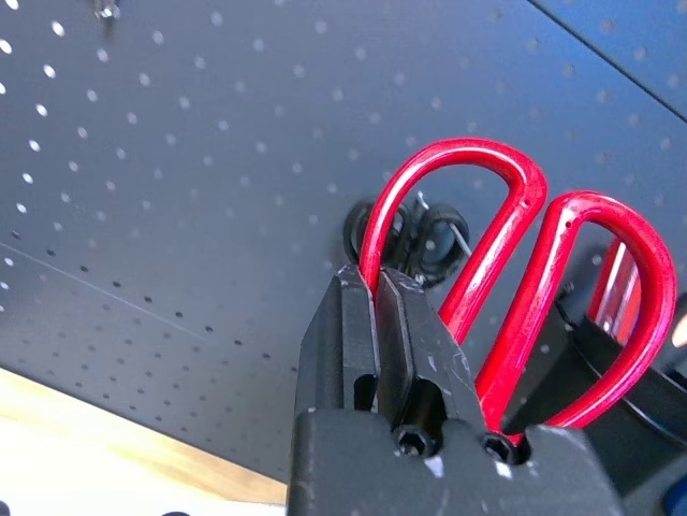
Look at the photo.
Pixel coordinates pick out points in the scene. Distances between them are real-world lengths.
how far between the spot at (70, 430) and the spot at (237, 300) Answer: 190 millimeters.
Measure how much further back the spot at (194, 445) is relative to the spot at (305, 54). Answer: 152 millimeters.
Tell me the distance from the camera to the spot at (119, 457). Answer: 340 millimeters.
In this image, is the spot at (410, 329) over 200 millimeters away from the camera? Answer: Nope.
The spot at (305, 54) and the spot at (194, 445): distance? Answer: 326 millimeters.
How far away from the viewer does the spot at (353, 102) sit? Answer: 227 millimeters.
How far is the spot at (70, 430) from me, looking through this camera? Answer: 340 millimeters.
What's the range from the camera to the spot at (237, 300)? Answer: 292 millimeters.
